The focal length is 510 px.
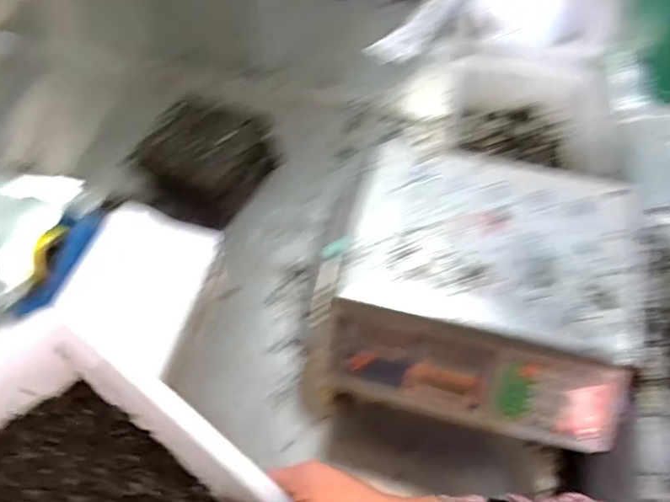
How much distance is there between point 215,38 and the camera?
4.321ft

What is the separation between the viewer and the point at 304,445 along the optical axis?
698 mm

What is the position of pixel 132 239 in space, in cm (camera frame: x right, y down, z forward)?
(-32.2, -1.8, 81.4)

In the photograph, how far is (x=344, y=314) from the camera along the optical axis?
570mm

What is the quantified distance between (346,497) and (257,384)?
1.491 feet

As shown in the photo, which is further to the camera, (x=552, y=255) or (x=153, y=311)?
(x=153, y=311)

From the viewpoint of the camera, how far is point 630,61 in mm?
1536

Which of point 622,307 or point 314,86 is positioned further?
point 314,86

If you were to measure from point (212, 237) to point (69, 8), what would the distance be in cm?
104.1

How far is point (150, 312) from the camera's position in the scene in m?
0.78

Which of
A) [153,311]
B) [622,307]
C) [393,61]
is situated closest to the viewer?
[622,307]

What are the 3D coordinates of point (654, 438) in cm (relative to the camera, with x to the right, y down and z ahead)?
(36.0, 21.1, 55.9)

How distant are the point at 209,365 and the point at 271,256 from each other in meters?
0.21

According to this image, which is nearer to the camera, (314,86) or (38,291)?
(38,291)

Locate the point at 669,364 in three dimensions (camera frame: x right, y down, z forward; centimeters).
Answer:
(40.1, 13.6, 59.6)

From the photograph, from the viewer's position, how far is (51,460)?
1.416 ft

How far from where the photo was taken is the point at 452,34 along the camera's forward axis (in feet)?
3.43

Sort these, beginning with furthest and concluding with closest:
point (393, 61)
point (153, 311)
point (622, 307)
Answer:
point (393, 61)
point (153, 311)
point (622, 307)

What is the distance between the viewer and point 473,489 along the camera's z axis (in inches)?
28.02

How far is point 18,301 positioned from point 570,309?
2.540 ft

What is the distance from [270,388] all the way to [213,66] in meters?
0.84

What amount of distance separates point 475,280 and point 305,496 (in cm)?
29.2

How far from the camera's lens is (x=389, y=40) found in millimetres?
1159
